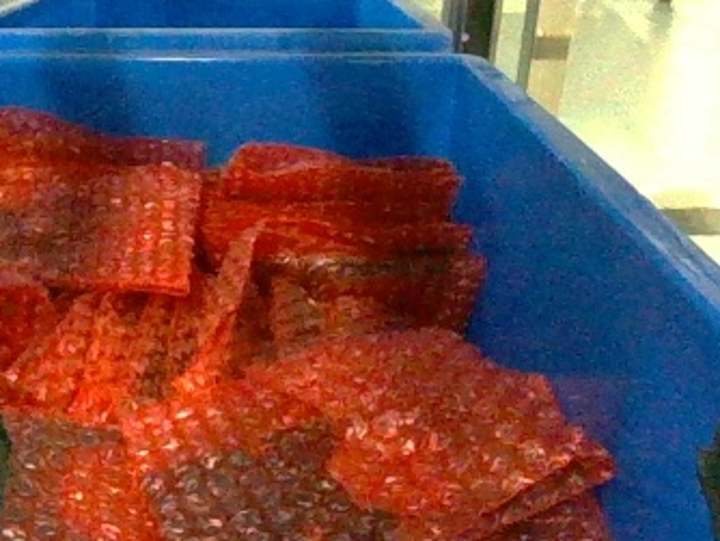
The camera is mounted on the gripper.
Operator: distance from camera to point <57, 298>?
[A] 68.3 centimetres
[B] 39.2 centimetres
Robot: B
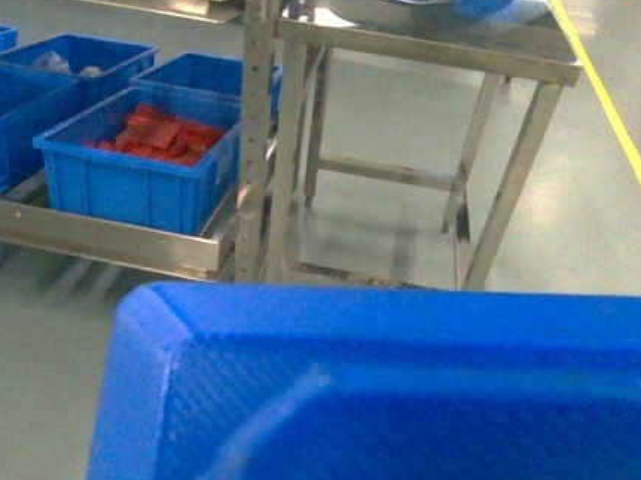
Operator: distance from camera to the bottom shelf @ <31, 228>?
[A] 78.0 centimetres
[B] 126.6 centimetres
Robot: B
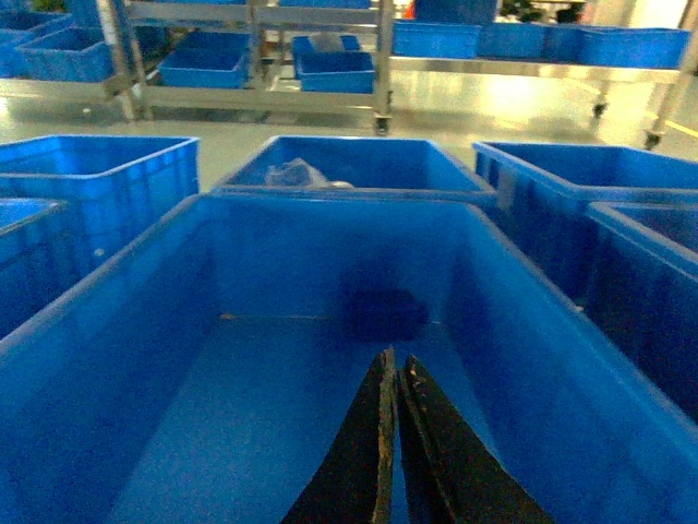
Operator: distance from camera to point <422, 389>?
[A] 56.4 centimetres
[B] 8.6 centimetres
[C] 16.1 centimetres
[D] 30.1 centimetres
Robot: B
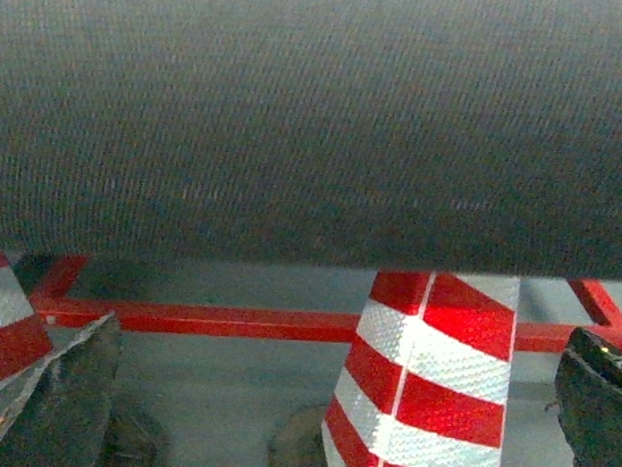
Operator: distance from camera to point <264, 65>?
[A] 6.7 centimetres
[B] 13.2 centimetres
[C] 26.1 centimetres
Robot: B
